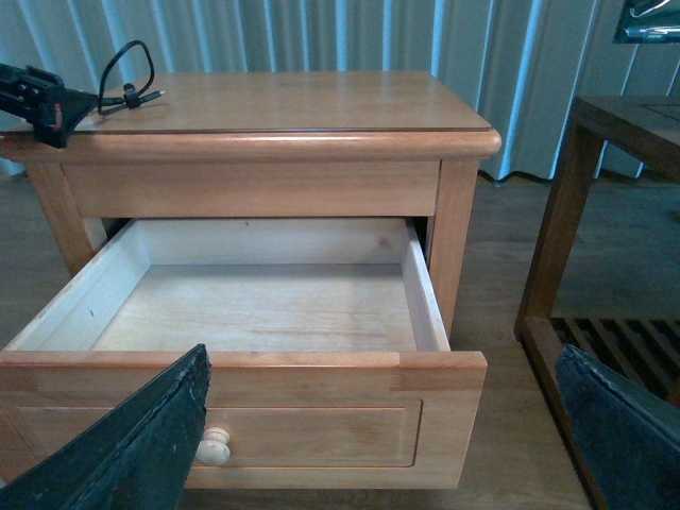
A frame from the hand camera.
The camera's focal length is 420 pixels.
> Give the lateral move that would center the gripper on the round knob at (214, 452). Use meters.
Left by 0.095 meters.
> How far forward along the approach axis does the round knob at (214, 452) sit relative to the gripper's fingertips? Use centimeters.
10.7 centimeters.
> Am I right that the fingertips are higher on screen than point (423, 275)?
No.
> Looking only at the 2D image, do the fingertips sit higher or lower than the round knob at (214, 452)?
Higher.
